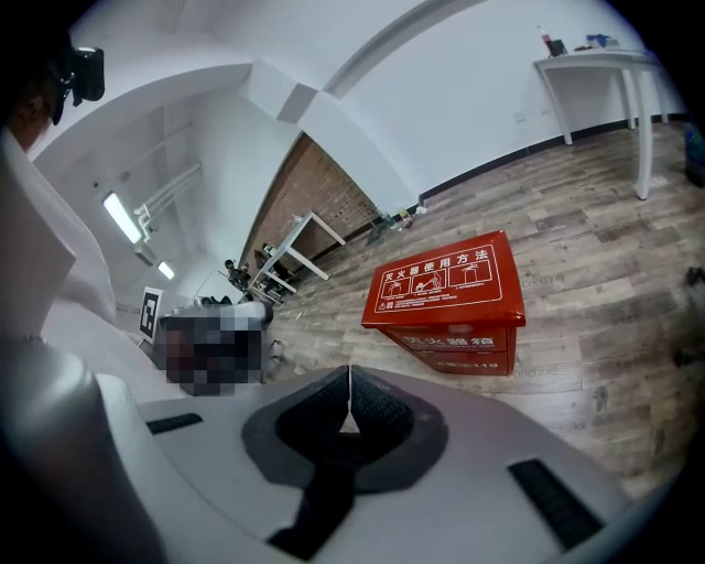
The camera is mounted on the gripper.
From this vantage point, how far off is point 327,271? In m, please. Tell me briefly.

2.46 m or so.

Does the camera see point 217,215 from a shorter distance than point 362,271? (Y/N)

N

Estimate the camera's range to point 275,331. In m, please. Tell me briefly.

Maybe 2.66 m.

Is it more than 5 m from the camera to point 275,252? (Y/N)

N

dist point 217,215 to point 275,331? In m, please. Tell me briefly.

2.72 m or so.

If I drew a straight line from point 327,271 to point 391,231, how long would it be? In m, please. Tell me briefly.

approx 1.13 m

